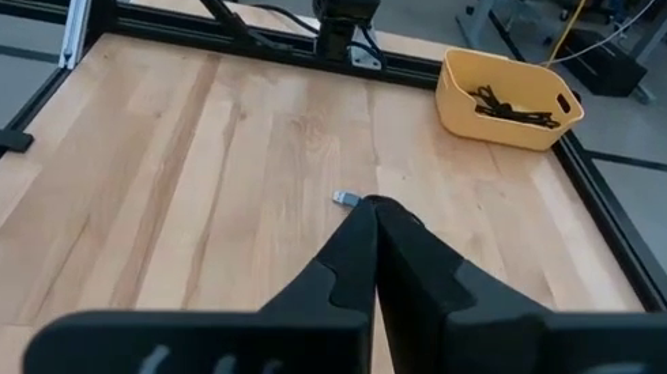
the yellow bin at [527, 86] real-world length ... 21.3 cm.
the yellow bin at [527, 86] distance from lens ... 71.7 cm.
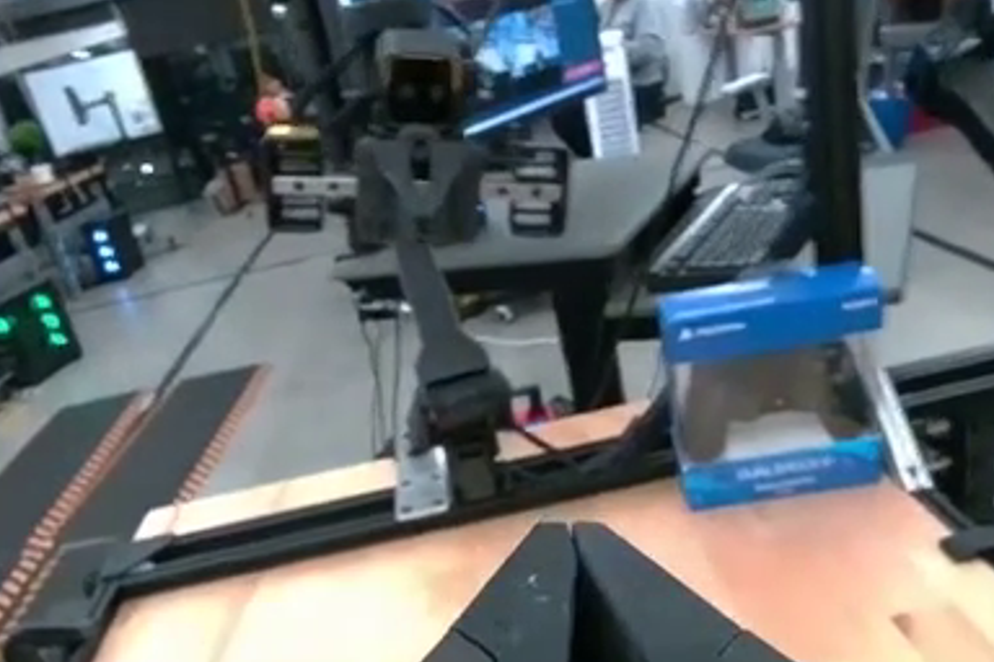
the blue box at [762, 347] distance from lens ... 67.8 cm.
